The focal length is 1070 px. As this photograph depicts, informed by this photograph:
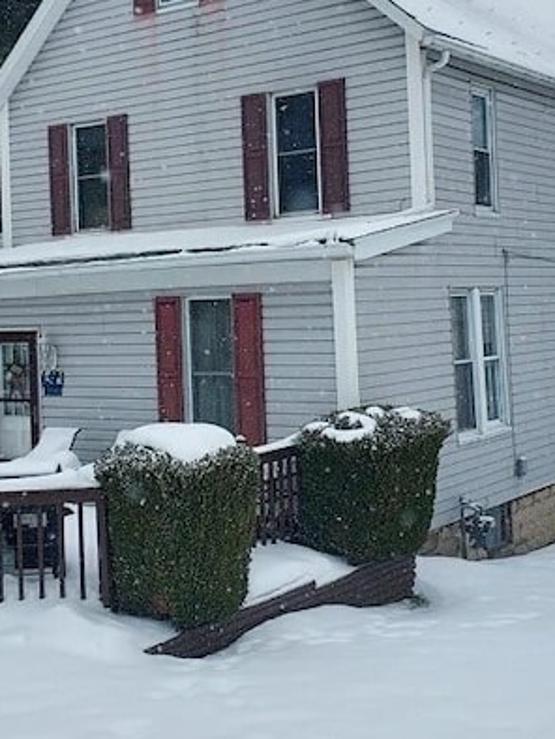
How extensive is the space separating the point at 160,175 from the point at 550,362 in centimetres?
631

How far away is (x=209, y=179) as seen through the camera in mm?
14344

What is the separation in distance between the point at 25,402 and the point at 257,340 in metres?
4.07

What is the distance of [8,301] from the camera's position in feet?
48.1

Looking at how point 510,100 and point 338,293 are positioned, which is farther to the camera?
point 510,100

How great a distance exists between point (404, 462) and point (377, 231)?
8.44 ft

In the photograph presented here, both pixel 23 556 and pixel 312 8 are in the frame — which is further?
pixel 312 8

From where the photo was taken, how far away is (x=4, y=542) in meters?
8.73

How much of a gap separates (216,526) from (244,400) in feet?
15.2

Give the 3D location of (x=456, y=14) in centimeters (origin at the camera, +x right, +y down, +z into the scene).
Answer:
(253, -500, 1486)

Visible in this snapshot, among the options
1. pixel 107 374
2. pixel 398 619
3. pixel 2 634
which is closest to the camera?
pixel 2 634

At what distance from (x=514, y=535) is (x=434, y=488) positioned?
485 cm

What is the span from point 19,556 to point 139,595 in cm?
93

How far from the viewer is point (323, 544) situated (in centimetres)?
1023

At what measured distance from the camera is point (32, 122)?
52.2 feet

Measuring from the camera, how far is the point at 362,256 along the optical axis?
36.8ft

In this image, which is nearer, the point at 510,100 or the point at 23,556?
the point at 23,556

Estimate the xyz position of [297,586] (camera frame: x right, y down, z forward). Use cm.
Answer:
(16, 180, 921)

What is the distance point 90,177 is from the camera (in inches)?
612

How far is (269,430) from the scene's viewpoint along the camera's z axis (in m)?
12.4

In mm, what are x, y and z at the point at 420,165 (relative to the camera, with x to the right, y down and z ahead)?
(1701, -2411, 12645)

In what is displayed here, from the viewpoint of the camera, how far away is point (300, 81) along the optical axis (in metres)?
13.5

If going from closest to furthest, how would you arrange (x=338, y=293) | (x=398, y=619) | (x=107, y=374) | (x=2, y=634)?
(x=2, y=634) < (x=398, y=619) < (x=338, y=293) < (x=107, y=374)
